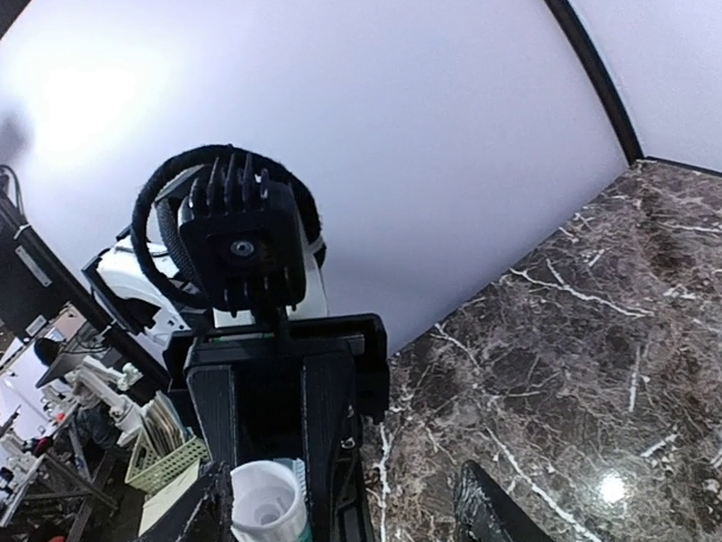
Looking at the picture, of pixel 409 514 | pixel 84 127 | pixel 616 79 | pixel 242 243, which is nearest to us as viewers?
pixel 242 243

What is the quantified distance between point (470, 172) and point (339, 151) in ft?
0.737

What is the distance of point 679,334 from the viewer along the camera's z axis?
1.164 feet

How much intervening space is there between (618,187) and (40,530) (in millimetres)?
3965

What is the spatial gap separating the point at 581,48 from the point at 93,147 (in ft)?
2.875

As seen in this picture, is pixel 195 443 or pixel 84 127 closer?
pixel 84 127

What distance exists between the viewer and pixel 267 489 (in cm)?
10.2

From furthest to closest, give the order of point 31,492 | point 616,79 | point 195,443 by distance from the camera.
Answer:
point 31,492 → point 195,443 → point 616,79

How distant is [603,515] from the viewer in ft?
0.909

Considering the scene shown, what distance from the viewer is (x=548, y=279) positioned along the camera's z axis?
586 mm

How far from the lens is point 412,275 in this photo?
70.6 centimetres

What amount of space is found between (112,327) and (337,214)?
18.29 inches

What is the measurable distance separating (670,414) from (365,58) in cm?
61.8

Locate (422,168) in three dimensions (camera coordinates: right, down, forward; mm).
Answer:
(101, -168, 648)

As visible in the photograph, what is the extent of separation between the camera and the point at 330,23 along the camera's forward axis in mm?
550

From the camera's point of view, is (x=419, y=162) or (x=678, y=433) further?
(x=419, y=162)

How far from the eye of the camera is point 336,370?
0.155 metres

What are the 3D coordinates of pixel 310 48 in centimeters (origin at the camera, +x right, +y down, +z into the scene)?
(-7.5, -34.3, 56.1)

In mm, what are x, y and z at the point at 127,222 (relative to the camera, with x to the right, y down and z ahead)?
(-396, -83, 612)

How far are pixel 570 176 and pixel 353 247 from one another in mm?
431

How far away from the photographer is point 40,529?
80.51 inches

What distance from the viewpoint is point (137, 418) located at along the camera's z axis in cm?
112.3

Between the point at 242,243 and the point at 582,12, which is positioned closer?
the point at 242,243
